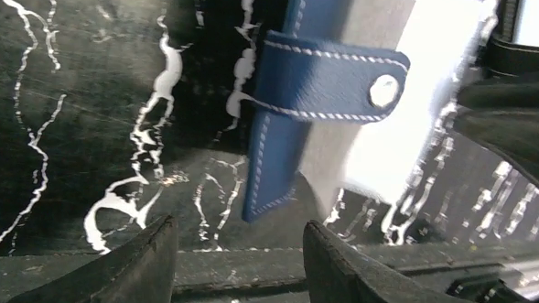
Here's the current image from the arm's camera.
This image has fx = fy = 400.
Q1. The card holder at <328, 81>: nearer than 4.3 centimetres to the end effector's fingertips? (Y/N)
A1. N.

